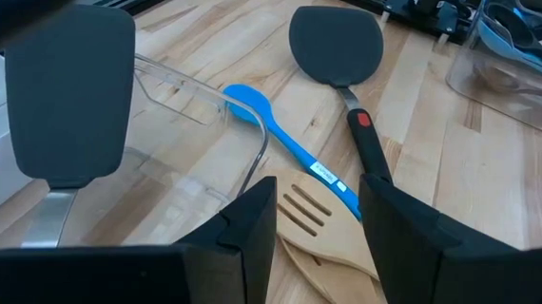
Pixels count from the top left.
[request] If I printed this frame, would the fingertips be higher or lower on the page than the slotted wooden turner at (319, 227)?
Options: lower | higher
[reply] higher
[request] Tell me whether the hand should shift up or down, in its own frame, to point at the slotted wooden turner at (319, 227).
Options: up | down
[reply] down
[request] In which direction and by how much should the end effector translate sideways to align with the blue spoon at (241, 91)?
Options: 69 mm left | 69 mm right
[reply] 69 mm left
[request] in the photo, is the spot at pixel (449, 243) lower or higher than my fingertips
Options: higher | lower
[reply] lower
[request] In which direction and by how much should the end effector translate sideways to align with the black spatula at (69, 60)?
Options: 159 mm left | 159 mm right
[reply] 159 mm left
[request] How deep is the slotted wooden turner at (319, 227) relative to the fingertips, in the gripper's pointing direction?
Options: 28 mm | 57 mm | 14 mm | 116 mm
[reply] 116 mm
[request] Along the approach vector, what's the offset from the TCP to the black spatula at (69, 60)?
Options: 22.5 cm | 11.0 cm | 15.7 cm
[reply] 11.0 cm
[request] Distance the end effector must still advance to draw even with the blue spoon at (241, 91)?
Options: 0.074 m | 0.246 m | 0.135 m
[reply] 0.246 m
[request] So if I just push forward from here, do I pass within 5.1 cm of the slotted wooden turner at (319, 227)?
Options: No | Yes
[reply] No
